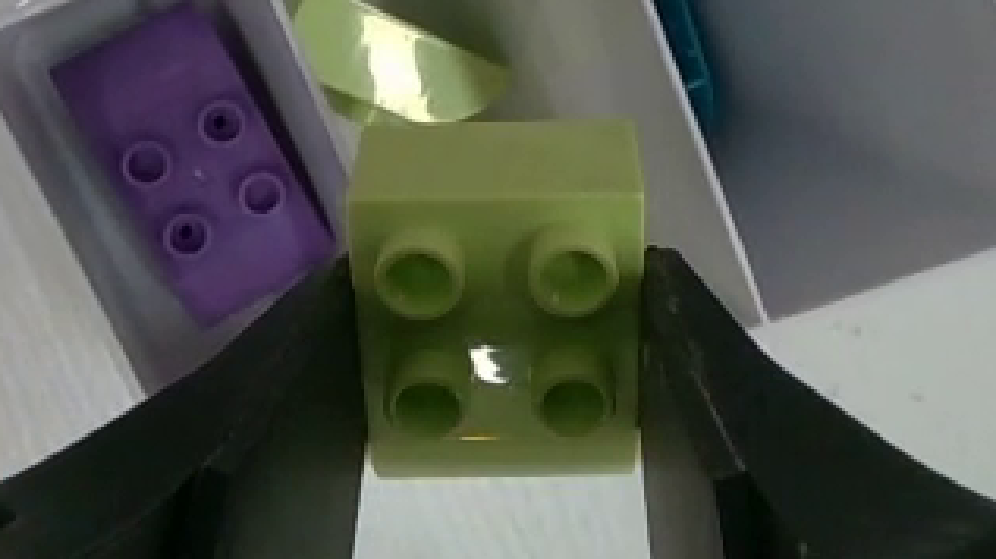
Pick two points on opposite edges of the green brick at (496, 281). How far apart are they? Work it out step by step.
Physical size ≈ 4.1 cm
Edge pixels: (496, 124), (496, 472)
Size in pixels = 472 - 124 = 348 px
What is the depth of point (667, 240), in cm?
22.7
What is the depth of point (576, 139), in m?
0.144
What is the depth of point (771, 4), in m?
0.252
